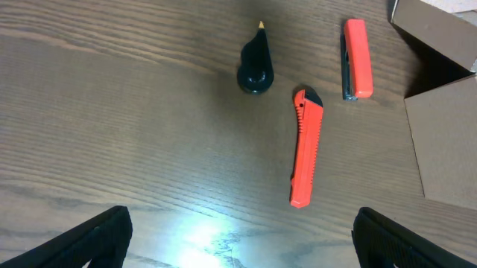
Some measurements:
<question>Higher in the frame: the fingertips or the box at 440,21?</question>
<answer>the box at 440,21</answer>
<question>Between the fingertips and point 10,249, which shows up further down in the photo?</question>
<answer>point 10,249</answer>
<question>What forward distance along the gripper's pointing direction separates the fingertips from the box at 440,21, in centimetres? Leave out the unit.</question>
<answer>21.4</answer>
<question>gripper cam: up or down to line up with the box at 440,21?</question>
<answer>up</answer>
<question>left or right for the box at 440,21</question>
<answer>right</answer>
